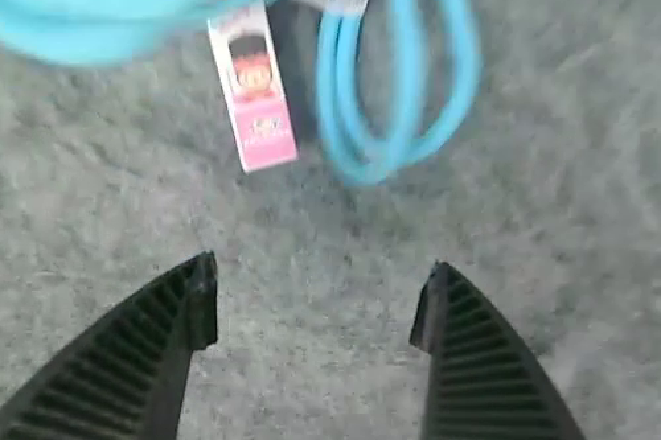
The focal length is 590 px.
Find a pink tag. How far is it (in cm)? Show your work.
Position in the image: (239, 35)
Edges: (234, 11), (272, 165)
Size in the image = sqrt((272 - 234)^2 + (165 - 11)^2) = 159 px
Real size ≈ 4.4 cm
Distance from the camera = focal length * real size / size in the image = 590 * 4.4 / 159 = 16.3 cm
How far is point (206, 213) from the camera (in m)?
0.19
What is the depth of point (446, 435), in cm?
8.4
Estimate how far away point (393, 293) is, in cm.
19.5
